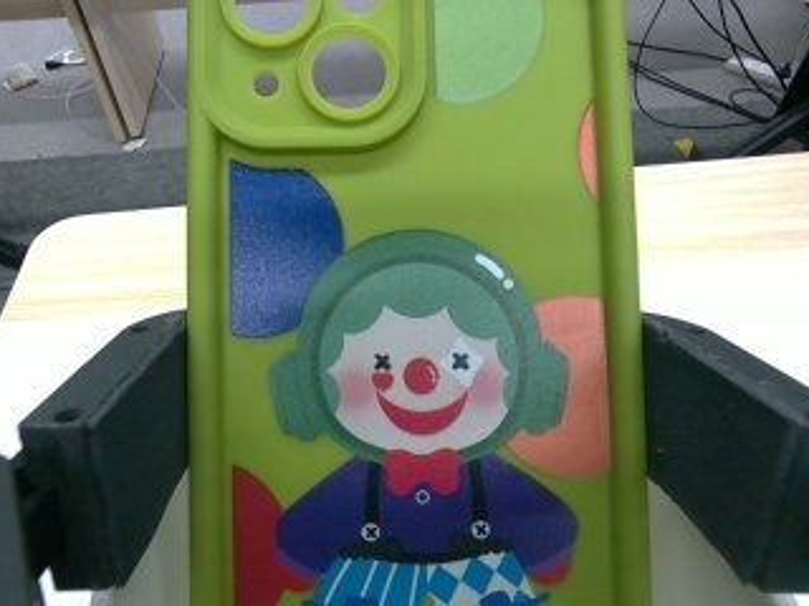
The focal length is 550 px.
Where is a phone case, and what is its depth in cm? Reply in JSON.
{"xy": [418, 455], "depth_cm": 8.5}
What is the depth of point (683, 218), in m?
0.297
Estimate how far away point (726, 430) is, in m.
0.069
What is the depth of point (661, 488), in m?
0.082
